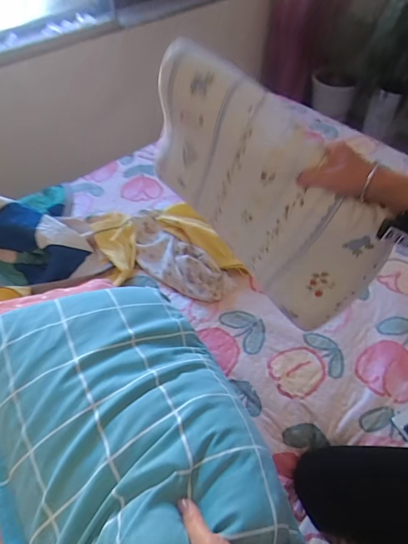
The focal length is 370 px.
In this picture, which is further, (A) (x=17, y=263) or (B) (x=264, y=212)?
(A) (x=17, y=263)

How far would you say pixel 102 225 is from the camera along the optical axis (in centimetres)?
108.7

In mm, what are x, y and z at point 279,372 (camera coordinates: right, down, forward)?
(178, 237, 867)

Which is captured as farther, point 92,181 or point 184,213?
point 92,181

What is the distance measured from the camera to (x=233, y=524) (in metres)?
0.367

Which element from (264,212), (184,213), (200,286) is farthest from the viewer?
(184,213)

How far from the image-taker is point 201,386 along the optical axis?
1.693 feet

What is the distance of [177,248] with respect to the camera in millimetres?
1040

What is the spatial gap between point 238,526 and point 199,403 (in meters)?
0.146

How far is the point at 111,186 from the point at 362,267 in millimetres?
1004

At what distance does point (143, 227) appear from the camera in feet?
3.572

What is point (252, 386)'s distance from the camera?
854mm

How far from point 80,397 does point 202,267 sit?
0.556m

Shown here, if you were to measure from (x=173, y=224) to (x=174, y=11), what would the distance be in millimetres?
1553

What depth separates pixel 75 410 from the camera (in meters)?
0.482

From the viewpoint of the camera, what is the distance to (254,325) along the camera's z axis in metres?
0.957

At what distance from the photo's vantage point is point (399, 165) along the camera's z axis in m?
1.400

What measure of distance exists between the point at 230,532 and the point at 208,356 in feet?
0.923

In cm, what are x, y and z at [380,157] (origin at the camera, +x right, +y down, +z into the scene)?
(69.7, -45.0, 144.9)

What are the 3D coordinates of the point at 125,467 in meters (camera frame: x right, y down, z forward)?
(-0.090, 0.224, 0.422)

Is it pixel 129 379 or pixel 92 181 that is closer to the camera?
pixel 129 379

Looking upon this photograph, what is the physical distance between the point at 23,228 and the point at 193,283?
1.577 feet

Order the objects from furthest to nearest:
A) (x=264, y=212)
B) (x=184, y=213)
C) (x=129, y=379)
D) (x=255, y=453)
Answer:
(x=184, y=213) → (x=264, y=212) → (x=129, y=379) → (x=255, y=453)
